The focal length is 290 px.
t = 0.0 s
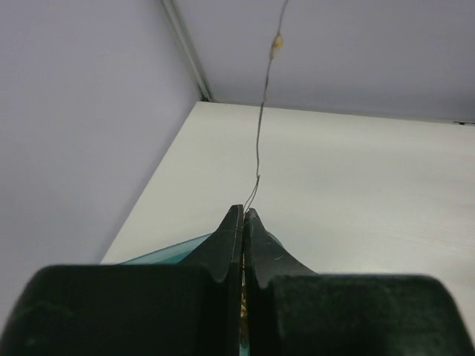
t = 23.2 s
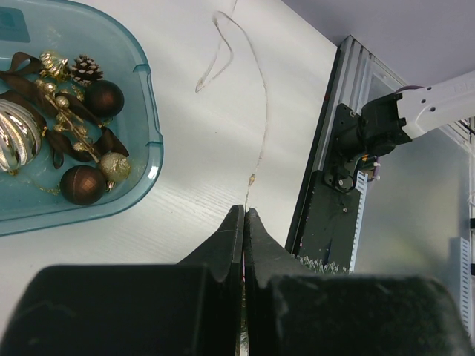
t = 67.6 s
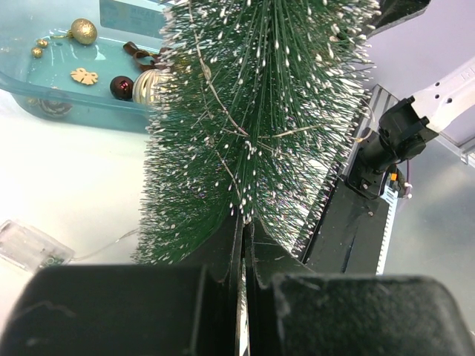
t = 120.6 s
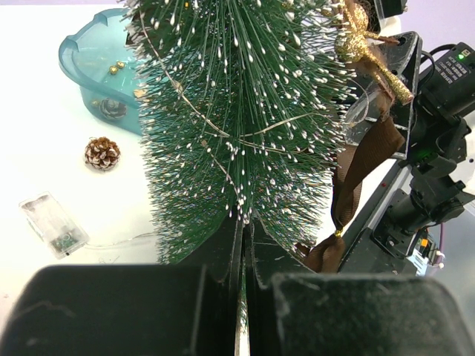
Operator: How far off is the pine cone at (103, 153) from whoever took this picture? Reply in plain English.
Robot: The depth is 377 mm.
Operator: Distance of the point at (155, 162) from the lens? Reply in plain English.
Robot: It's about 135 mm away.
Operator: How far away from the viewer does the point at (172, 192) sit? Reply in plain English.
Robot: It's 141 mm away.
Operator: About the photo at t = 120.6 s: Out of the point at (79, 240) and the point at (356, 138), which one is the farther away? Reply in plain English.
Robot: The point at (79, 240) is further away.
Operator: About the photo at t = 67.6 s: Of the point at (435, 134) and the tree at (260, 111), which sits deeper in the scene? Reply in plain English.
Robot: The point at (435, 134) sits farther back.
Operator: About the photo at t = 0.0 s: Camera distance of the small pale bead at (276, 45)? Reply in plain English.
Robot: 657 mm from the camera.
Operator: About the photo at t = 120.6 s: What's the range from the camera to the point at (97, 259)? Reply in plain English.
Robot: Roughly 328 mm.
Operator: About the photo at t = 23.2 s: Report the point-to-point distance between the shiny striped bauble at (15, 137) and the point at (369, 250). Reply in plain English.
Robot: Approximately 586 mm.
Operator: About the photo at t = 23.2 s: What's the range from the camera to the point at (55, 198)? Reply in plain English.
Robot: Estimated at 344 mm.
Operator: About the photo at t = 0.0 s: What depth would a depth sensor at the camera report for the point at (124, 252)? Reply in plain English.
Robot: About 618 mm from the camera.
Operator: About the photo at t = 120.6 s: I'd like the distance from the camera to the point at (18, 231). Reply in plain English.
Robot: Around 313 mm.
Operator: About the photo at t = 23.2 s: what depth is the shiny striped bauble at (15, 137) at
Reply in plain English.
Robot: 286 mm, roughly.
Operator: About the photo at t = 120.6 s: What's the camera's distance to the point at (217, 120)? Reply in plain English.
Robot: The camera is 121 mm from the point at (217, 120).
